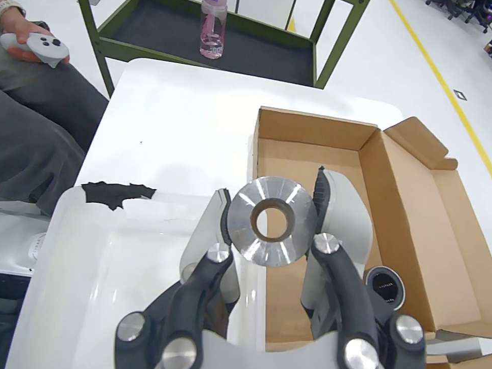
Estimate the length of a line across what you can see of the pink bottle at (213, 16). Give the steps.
Real size ≈ 7.3 cm
Opposite edges: (201, 16), (226, 17)
Apparent size = √((226 - 201)² + (17 - 16)²) = 25 px
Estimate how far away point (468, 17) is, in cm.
326.0
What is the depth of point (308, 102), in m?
0.505
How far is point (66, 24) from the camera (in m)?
1.287
